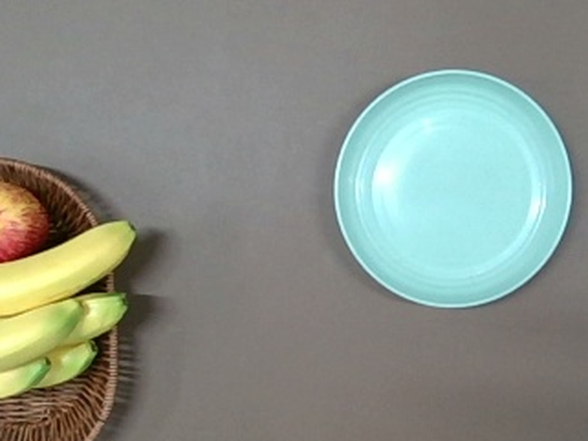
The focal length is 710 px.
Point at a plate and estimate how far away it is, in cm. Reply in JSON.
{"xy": [451, 187], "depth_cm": 61.5}
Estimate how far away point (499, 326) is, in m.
0.63
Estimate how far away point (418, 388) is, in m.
0.63
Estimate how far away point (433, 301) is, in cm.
60.6
